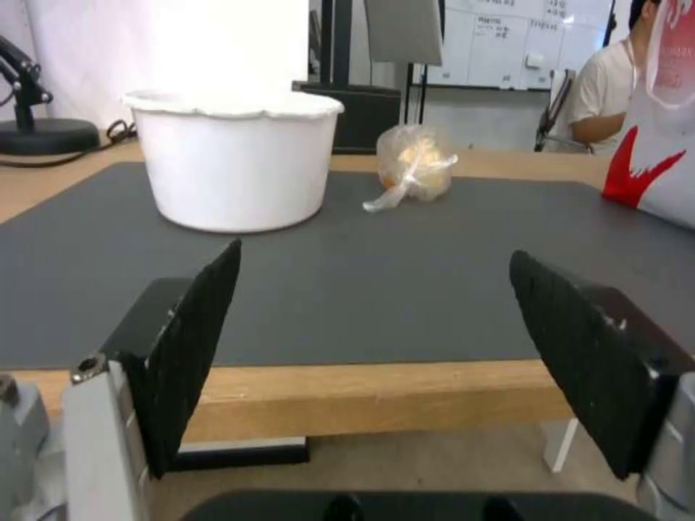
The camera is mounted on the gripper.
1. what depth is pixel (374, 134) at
From the lens, pixel (374, 134) is about 67.9 cm away.
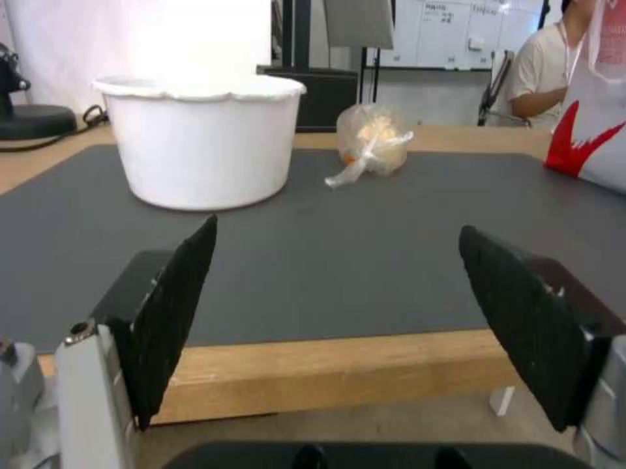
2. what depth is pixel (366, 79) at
From the lens, pixel (366, 79) is about 268.4 cm away.
